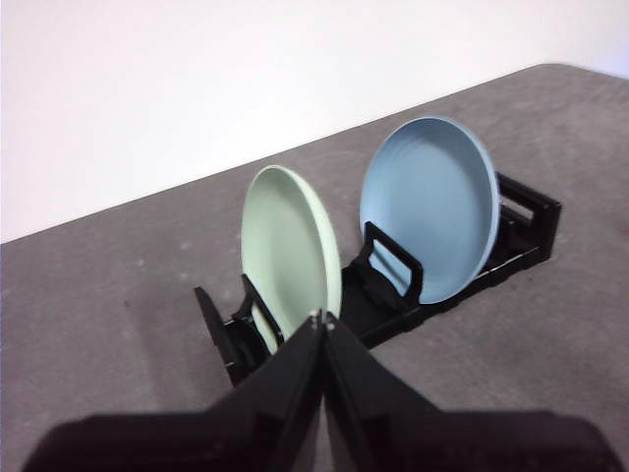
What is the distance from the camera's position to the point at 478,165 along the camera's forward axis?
1.458ft

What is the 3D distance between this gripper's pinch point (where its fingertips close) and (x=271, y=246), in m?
0.369

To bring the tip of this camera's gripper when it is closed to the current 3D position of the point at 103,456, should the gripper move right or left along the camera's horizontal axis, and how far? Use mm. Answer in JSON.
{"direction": "left", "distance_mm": 26}

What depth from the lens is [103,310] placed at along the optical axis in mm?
567

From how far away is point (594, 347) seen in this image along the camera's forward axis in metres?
0.436

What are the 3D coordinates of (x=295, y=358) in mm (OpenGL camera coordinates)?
(-6, -27, -99)

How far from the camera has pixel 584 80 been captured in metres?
0.950

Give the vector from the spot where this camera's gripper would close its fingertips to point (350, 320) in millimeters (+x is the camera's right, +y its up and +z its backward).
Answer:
(31, -63, -373)

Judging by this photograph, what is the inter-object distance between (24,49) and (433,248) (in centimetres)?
61.7

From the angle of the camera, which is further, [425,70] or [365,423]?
[425,70]

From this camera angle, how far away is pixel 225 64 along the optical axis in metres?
0.748

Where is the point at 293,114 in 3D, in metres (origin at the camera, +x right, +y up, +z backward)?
(-0.054, 0.232, -0.847)

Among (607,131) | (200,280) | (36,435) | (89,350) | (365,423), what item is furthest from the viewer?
(607,131)

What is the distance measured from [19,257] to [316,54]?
592mm

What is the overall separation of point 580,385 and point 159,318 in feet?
1.491

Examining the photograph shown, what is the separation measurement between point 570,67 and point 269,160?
0.727 metres

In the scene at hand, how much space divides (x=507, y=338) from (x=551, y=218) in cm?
15.0

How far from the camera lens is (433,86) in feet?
3.154

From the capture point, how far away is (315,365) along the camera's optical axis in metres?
0.108

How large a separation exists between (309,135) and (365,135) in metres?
0.111

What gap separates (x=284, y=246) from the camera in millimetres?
464

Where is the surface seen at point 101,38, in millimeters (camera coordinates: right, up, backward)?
(-321, 289, -654)

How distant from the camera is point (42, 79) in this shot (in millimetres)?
646

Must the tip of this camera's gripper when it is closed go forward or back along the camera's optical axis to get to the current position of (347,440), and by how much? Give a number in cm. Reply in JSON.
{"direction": "back", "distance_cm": 3.7}

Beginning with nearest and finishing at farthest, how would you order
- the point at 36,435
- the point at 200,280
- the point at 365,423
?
the point at 365,423 → the point at 36,435 → the point at 200,280

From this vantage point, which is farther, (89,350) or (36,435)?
(89,350)

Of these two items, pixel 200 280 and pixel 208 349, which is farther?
pixel 200 280
